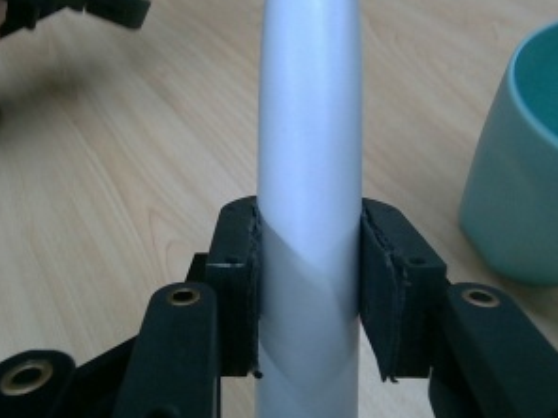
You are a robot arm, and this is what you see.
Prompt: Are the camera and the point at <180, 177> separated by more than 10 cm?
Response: Yes.

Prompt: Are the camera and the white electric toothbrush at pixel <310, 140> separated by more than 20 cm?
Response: No.

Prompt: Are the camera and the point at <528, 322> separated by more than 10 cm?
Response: No.

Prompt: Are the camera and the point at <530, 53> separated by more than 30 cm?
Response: No.

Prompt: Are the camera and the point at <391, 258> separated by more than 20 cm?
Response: No.

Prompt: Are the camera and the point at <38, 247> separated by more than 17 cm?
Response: Yes.

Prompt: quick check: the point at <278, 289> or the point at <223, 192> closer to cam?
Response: The point at <278, 289>.

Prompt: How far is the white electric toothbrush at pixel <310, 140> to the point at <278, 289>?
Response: Roughly 3.4 cm.

